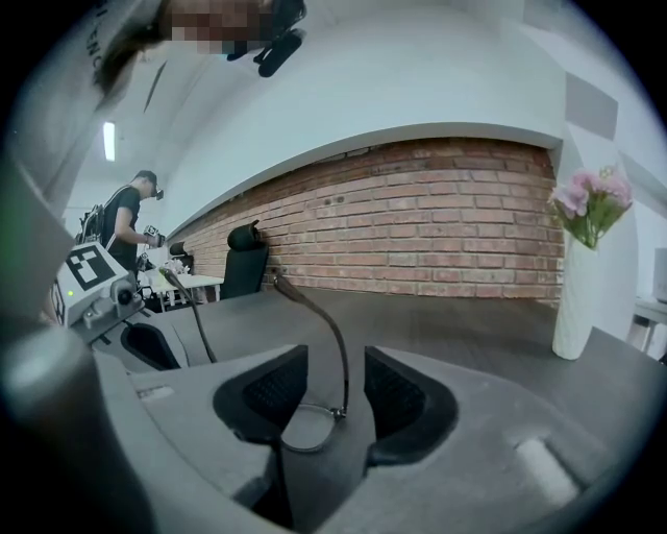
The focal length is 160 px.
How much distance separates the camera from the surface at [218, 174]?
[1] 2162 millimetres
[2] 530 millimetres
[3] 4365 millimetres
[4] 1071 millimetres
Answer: [4]
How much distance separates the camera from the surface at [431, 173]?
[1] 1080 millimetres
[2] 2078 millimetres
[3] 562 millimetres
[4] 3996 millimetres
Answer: [3]
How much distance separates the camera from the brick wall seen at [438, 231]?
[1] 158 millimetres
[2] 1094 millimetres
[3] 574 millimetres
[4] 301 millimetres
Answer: [3]
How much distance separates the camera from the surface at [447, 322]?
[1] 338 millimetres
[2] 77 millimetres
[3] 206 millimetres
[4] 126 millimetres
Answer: [1]
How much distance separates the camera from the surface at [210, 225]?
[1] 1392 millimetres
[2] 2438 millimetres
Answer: [1]
